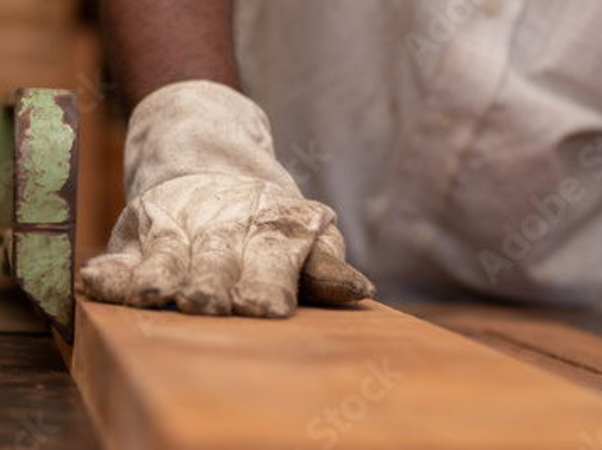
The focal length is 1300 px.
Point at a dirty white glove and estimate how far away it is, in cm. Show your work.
Position in the image: (216, 216)
Edges: (129, 132), (351, 300)
Apparent size = √((351 − 129)² + (300 − 132)²) = 278 px
Physical size ≈ 17.6 cm
Depth = focal length × physical size ÷ apparent size = 1300 × 17.6 ÷ 278 = 82.3 cm
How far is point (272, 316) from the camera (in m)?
0.731
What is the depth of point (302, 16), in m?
1.339
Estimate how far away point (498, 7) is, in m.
1.193
